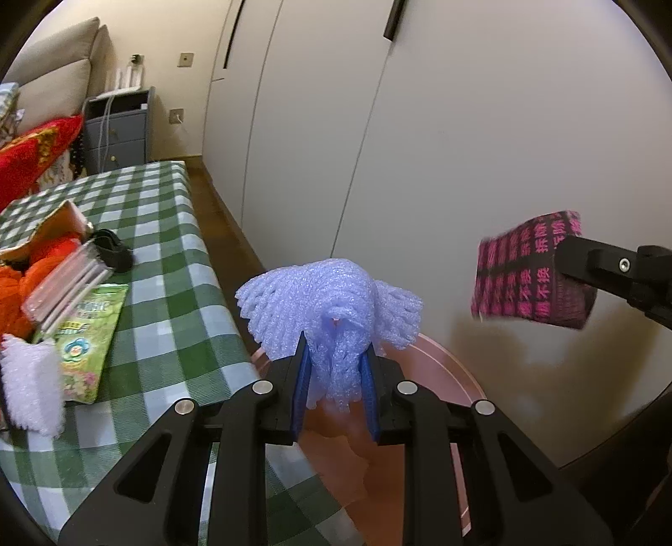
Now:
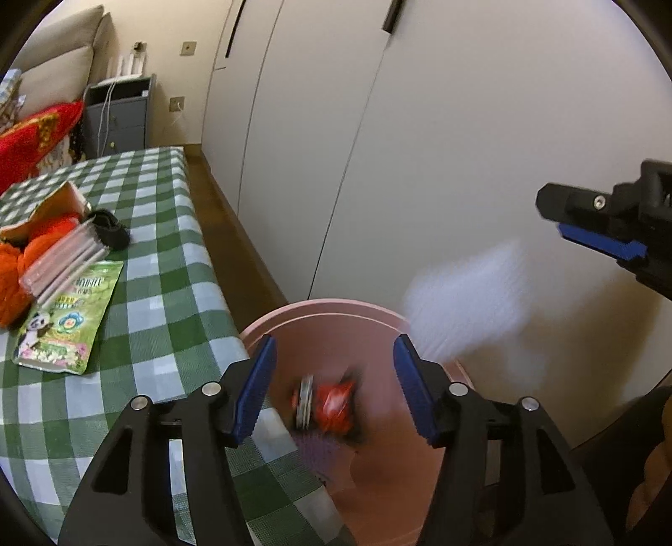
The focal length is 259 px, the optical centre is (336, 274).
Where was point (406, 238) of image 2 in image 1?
[416, 251]
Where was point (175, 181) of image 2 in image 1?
[178, 197]
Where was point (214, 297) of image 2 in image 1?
[224, 321]
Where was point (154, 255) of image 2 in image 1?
[160, 277]
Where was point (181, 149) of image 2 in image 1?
[182, 163]
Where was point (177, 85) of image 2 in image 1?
[176, 97]
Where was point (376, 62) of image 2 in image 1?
[378, 70]
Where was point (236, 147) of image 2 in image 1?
[238, 159]
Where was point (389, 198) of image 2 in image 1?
[397, 210]
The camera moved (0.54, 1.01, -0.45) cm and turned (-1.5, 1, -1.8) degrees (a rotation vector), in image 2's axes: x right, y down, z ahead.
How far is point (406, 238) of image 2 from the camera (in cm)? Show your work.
Same point in image 1: (416, 251)
Lens distortion: small
With the camera's turn undone = (416, 251) rotated by (1.5, -1, 1.8) degrees = (412, 247)
Disparity in y = 247 − 238 = 9 px, too small to triangulate
Depth by eye ≈ 28.1 cm
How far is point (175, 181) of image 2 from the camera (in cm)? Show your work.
Same point in image 1: (178, 197)
Lens distortion: too large to triangulate
Depth by eye ≈ 31.2 cm
